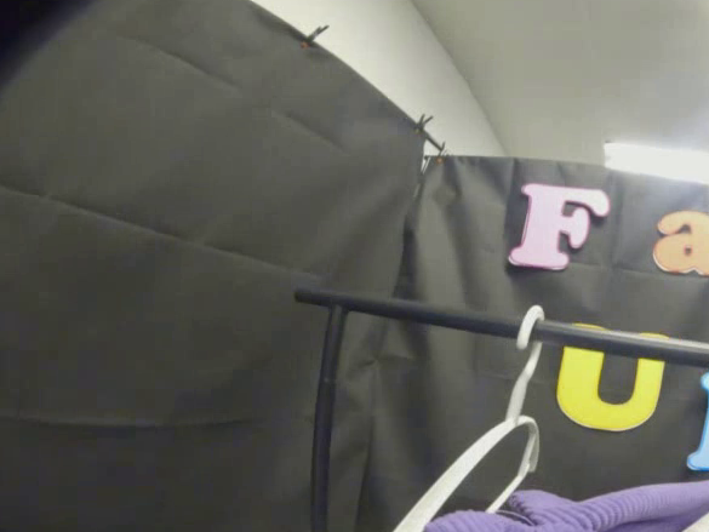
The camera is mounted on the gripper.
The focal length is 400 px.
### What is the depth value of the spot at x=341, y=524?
approximately 856 millimeters

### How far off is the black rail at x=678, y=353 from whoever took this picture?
approximately 195 millimeters

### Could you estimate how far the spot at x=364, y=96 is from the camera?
approximately 1165 millimeters

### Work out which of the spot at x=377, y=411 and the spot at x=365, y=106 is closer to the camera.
the spot at x=377, y=411

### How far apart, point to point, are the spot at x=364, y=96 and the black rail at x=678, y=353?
approximately 1215 millimeters

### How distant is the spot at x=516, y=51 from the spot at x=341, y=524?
approximately 2861 millimeters

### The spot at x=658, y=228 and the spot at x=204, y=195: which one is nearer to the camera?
the spot at x=204, y=195

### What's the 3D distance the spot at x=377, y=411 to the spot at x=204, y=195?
approximately 760 millimeters

